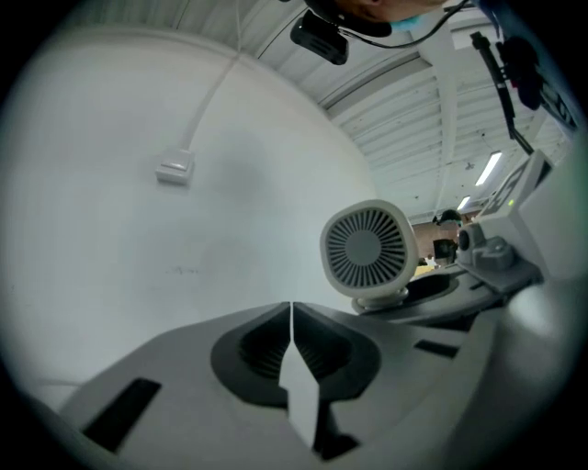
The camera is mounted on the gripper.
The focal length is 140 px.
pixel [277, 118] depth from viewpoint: 58.4 cm
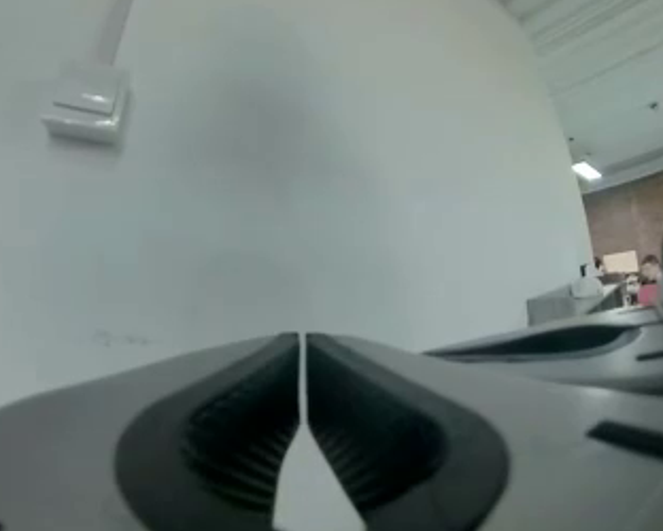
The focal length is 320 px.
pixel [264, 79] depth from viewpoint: 42.3 cm
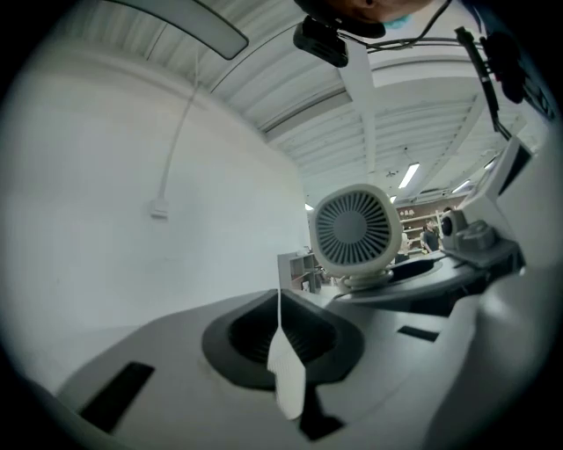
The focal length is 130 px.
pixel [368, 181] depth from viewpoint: 279.7 cm
